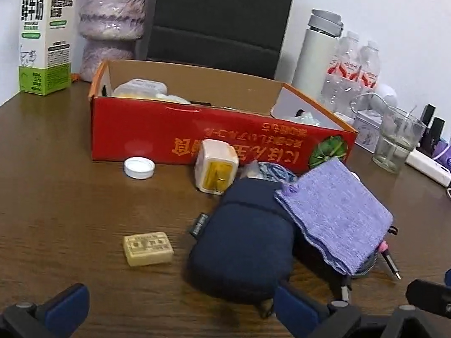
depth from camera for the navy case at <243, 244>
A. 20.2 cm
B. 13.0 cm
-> A. 20.2 cm
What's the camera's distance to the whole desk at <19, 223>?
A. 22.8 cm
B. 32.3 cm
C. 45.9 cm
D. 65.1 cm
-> A. 22.8 cm
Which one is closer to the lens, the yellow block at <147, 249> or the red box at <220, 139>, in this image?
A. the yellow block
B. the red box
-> A. the yellow block
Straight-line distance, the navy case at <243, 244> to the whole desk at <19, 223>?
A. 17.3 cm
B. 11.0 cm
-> A. 17.3 cm
